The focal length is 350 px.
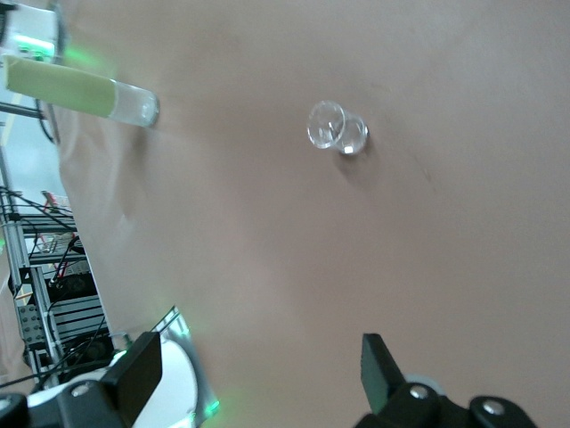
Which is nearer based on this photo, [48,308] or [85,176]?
[85,176]

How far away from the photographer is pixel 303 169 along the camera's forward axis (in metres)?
0.463

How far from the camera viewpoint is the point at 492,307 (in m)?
0.327

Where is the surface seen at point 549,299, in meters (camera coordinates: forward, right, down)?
(0.301, 0.230, 0.074)

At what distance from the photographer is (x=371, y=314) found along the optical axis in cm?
40.3

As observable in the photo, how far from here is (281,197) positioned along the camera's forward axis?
1.593 ft

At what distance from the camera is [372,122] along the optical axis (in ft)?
1.321

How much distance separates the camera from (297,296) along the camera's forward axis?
467 mm

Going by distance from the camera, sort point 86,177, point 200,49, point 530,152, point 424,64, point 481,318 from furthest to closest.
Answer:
point 86,177 > point 200,49 > point 424,64 > point 481,318 > point 530,152

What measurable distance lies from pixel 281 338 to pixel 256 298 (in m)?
0.070

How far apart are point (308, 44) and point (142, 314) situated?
598 millimetres

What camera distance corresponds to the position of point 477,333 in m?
0.335

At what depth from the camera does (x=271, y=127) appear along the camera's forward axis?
19.59 inches

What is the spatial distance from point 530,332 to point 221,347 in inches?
16.92

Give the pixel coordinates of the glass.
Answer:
[337,130]

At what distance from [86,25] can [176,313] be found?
30.56 inches

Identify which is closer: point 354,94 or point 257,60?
point 354,94

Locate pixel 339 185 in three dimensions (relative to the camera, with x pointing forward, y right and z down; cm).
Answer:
(42.9, 6.5, -3.8)
